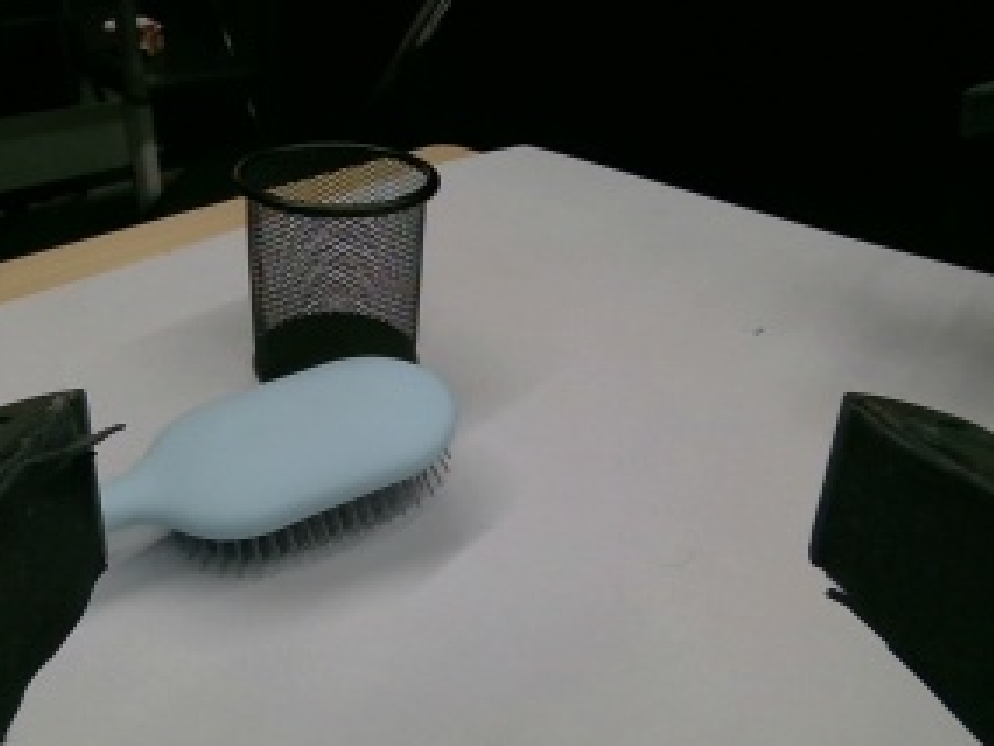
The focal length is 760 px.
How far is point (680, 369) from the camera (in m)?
0.404
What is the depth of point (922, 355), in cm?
43.1
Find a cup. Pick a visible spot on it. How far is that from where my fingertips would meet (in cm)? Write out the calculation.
Where the fingertips would meet: pixel (477, 463), depth ≈ 11.2 cm
Cup: pixel (365, 302), depth ≈ 33.0 cm
Ahead = object depth - fingertip depth = 33.0 - 11.2 = 21.8 cm
Right of the fingertips ≈ -2.8 cm
Down from the fingertips ≈ -5.7 cm
Distance = sqrt(ahead^2 + right^2 + down^2) = sqrt(21.8^2 + (-2.8)^2 + (-5.7)^2) = 22.7 cm
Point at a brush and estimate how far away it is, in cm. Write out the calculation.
Position in the image: (309, 457)
Edges: (254, 390), (307, 549)
Span in pixels = sqrt((307 - 254)^2 + (549 - 390)^2) = 168 px
Physical span ≈ 6.3 cm
Depth = focal length * physical span / span in pixels = 760 * 6.3 / 168 = 28.5 cm
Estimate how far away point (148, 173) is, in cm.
180.0
